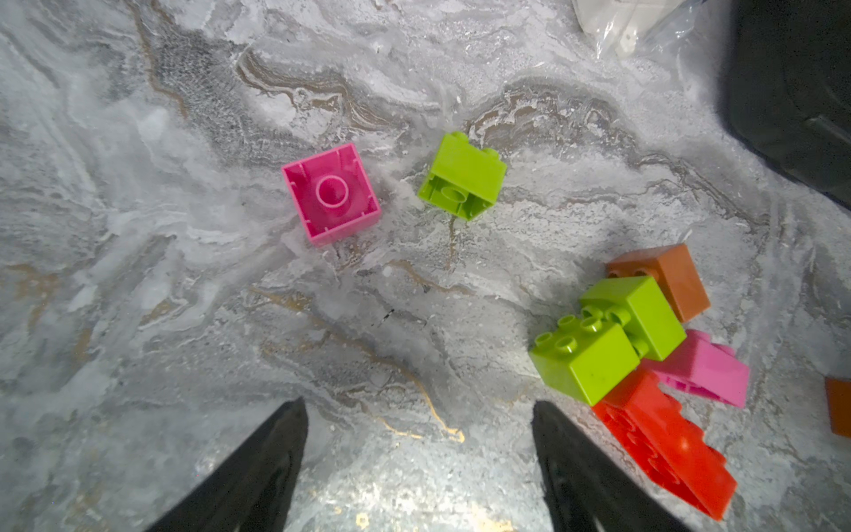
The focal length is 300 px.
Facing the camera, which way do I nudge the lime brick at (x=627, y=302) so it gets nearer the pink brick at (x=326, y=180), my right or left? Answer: right
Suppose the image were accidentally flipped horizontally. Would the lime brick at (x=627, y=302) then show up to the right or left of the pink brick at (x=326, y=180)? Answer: left
